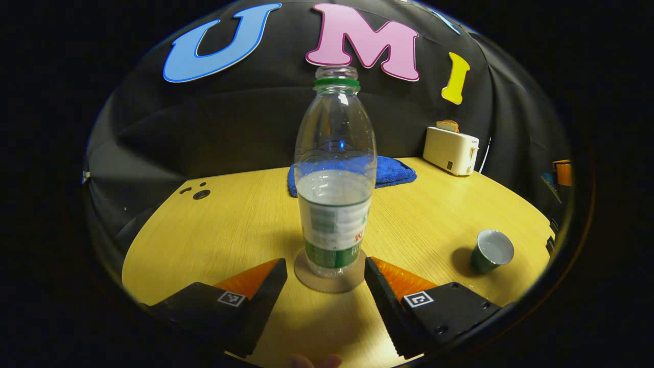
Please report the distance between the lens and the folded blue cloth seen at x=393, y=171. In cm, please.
40.4 cm
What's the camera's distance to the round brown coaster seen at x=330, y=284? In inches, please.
6.4 in
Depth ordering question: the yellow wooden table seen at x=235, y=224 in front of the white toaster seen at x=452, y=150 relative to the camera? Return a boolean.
true
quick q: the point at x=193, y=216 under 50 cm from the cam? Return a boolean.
true
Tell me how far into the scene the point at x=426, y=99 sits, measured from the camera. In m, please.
0.440 m
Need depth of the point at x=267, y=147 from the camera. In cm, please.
42.5 cm
